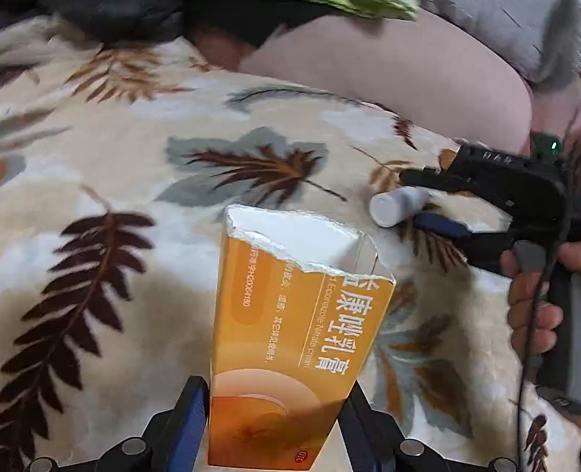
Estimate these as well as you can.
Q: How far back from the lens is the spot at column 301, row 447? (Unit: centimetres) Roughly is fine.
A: 10
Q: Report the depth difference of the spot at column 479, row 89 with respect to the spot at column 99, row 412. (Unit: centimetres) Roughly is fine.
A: 40
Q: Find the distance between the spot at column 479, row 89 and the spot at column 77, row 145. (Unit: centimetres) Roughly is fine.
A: 65
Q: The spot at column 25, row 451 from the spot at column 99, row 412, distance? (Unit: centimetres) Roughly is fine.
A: 5
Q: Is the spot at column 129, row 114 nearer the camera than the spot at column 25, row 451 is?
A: No
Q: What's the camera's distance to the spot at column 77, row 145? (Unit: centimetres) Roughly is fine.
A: 23
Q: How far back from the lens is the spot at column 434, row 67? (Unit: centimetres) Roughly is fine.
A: 48
